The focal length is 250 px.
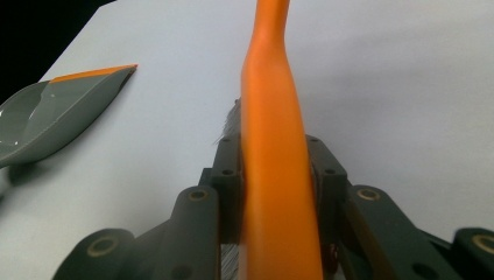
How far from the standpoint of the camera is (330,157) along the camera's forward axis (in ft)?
0.275

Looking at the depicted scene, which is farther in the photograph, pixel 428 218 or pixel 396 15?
pixel 396 15

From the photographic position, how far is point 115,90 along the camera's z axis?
265 millimetres

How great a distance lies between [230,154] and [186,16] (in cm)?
26.5

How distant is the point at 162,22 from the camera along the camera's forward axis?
320mm

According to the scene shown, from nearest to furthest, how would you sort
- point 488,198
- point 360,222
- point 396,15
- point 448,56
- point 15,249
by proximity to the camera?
point 360,222 → point 488,198 → point 448,56 → point 396,15 → point 15,249

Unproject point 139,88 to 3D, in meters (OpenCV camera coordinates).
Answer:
(-0.110, -0.053, 0.259)

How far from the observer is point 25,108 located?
1.091 feet

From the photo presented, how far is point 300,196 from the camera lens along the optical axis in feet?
0.246

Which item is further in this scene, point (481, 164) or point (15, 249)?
point (15, 249)

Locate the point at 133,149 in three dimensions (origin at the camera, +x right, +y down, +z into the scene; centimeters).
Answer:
(-9.4, 0.9, 20.9)

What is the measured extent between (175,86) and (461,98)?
20.4 cm

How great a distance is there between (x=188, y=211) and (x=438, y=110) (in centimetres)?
12.9

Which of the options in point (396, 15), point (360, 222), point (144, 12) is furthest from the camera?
point (144, 12)

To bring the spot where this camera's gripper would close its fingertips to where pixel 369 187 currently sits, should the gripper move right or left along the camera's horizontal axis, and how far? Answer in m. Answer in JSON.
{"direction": "right", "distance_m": 0.027}

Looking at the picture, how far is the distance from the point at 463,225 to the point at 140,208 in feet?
0.570

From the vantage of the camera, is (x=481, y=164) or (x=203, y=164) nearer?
(x=481, y=164)

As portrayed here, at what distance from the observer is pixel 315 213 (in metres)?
0.074

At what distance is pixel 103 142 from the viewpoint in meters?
0.233

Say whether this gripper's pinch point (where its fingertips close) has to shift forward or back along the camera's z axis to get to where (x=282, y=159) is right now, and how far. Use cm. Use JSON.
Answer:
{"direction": "back", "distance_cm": 3.2}

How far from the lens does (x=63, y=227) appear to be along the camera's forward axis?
196 mm

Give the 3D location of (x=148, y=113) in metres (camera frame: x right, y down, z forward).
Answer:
(-0.088, -0.023, 0.227)

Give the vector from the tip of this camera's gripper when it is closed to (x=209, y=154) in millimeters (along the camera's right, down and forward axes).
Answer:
(-34, 4, 59)

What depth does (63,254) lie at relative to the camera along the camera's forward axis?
0.591 ft

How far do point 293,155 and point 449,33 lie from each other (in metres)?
0.135

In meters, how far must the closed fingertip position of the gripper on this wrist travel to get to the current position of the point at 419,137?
0.075

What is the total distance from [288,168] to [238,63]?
15.0 centimetres
